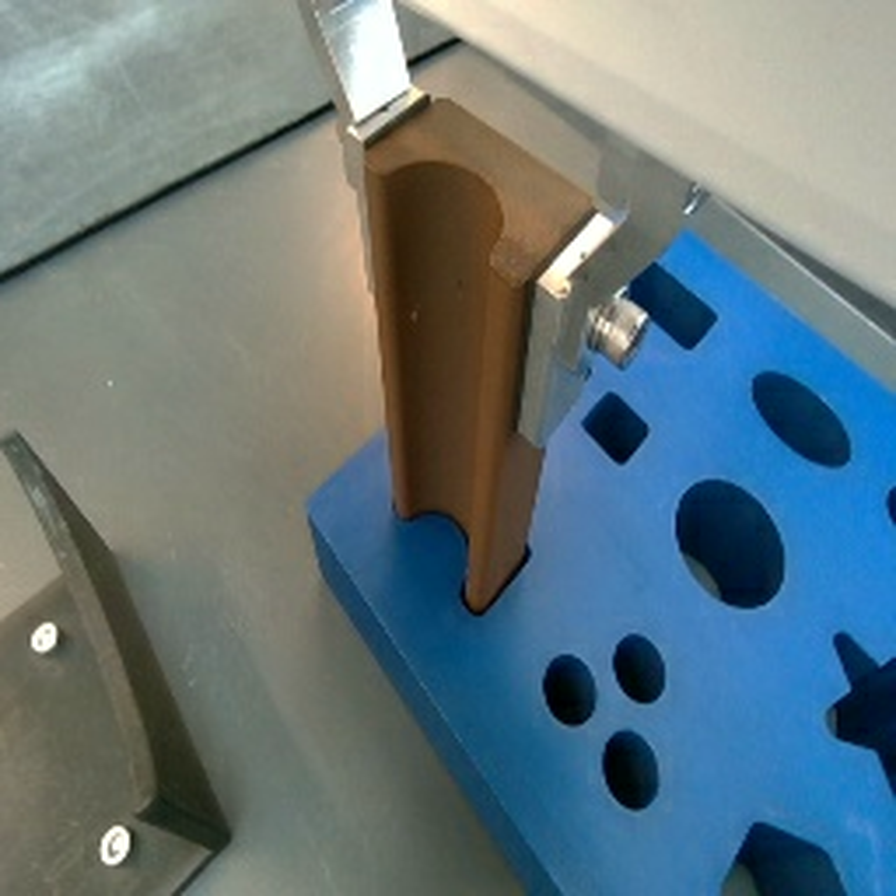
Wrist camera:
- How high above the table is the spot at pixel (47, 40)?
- Its height is 6.3 centimetres.
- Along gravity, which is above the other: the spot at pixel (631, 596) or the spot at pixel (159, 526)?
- It's the spot at pixel (631, 596).
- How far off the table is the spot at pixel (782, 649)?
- It's 5.1 centimetres up.
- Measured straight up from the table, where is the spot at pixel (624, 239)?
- Its height is 17.2 centimetres.
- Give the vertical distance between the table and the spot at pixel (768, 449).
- It's 5.0 centimetres up.
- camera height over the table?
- It's 23.4 centimetres up.
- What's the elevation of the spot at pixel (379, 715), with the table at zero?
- It's 0.0 centimetres up.
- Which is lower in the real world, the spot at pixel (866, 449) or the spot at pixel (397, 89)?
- It's the spot at pixel (866, 449).
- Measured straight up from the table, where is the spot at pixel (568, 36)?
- Its height is 19.7 centimetres.
